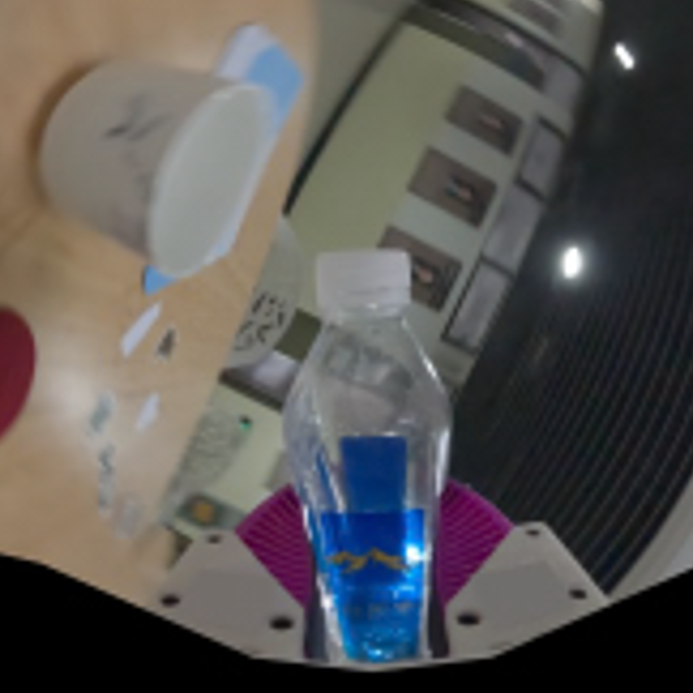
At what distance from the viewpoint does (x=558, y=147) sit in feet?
10.750

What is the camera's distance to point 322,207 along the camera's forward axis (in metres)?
3.441

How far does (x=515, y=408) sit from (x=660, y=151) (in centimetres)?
225.6

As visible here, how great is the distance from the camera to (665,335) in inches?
54.78

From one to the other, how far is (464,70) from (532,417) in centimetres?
364.7

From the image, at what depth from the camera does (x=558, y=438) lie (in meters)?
1.899

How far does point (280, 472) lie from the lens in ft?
12.679

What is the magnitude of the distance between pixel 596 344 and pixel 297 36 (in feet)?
7.320

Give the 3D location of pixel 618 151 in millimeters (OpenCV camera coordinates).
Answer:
(2272, -1640, 2197)

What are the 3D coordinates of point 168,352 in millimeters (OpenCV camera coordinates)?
(-334, 14, 648)

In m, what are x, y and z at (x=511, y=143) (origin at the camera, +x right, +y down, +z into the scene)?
(1.735, -2.175, 3.298)

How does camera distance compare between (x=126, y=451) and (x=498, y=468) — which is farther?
(x=498, y=468)

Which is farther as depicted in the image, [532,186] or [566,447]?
[532,186]

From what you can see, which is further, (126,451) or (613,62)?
(613,62)

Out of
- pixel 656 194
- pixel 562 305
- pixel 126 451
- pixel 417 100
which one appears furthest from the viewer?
pixel 417 100

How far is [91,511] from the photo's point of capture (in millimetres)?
486

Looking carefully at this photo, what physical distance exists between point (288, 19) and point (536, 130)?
409.4 cm

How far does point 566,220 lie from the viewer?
2.764 meters

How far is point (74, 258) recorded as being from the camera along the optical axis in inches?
11.29

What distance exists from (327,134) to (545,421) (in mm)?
3197

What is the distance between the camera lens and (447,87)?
3.202m

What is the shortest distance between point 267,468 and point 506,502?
2.608 meters

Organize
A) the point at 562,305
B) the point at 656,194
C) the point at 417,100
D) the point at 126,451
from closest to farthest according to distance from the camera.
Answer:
the point at 126,451 → the point at 656,194 → the point at 562,305 → the point at 417,100
